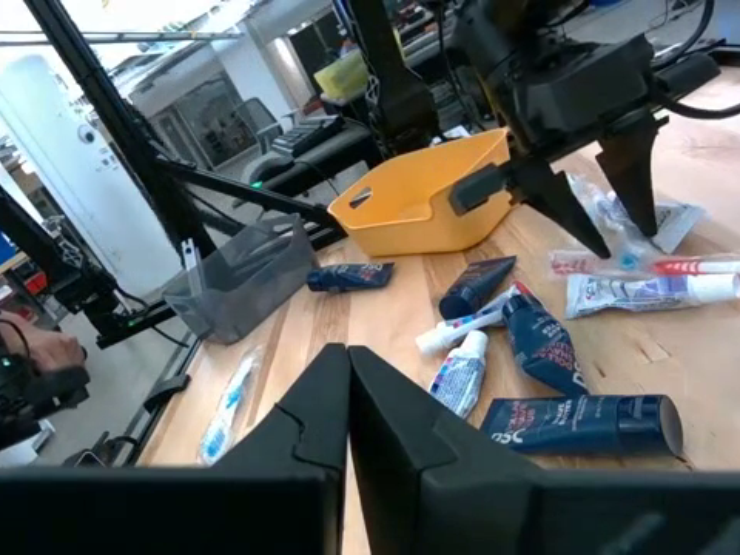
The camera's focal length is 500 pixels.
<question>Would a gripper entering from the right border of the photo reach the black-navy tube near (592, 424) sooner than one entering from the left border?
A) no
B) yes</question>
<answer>B</answer>
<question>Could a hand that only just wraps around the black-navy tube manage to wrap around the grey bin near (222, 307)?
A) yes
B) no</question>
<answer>B</answer>
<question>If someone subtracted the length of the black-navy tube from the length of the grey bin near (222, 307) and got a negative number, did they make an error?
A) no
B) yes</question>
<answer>B</answer>
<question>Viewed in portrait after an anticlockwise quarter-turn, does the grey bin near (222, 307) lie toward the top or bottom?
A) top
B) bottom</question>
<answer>B</answer>
